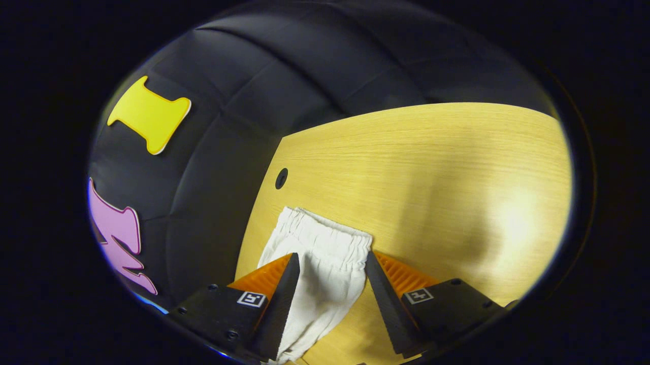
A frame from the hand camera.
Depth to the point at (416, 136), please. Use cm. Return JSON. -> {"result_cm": 15.3}
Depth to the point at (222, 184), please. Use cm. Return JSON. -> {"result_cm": 41.0}
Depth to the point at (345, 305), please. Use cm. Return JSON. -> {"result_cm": 11.9}
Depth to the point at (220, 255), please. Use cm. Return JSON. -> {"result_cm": 39.6}
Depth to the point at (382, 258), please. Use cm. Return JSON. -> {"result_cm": 11.9}
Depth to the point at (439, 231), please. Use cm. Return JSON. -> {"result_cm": 10.3}
